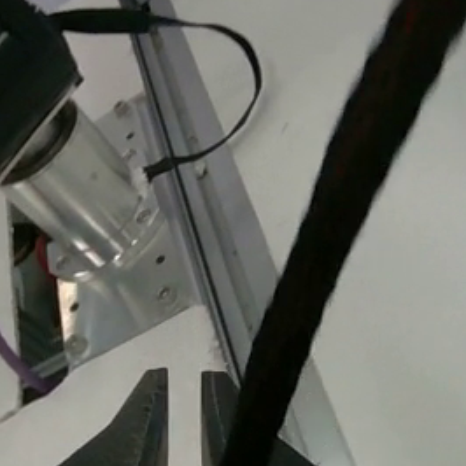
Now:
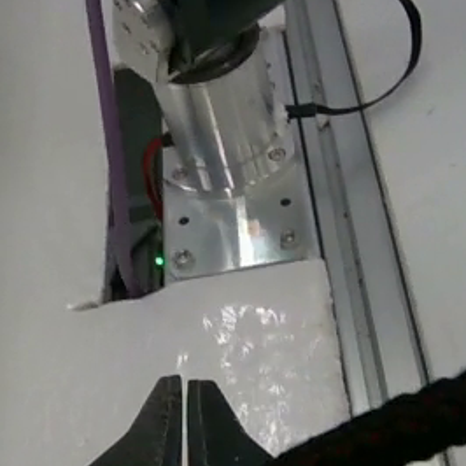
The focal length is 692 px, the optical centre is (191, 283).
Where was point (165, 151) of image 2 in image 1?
[49, 247]
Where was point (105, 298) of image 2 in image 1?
[21, 404]
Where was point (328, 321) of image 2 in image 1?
[216, 362]
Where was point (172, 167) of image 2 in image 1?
[56, 260]
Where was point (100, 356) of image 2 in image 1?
[21, 461]
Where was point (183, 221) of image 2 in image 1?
[73, 308]
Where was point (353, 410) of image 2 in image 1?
hidden
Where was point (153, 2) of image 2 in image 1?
out of view
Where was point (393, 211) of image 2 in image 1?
[265, 233]
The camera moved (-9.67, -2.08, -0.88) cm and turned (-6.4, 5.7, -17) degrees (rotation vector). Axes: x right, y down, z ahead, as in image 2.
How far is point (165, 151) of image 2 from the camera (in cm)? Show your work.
Same point in image 1: (49, 247)
Lens distortion: small
With the camera's turn undone = (49, 247) rotated by (6.4, -5.7, 17) degrees = (3, 116)
Shift in x = 3 − 165 = -162 px
Pixels from centre = 3 − 191 = -188 px
Depth = (focal length × move right − pixels from centre × move ahead) / shift = (692 × (-9.67) − (-188) × (-0.88)) / (-162) = (-6691.64 − 165.44) / (-162) = -6857.08 / (-162) = 42.3 cm
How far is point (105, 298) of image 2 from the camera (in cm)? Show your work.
Same point in image 1: (21, 404)
Lens distortion: small
With the camera's turn undone = (21, 404) rotated by (6.4, -5.7, 17) degrees = (-69, 263)
Shift in x = -69 − 105 = -174 px
Pixels from centre = -69 − 191 = -260 px
Depth = (focal length × move right − pixels from centre × move ahead) / shift = (692 × (-9.67) − (-260) × (-0.88)) / (-174) = (-6691.64 − 228.8) / (-174) = -6920.44 / (-174) = 39.8 cm
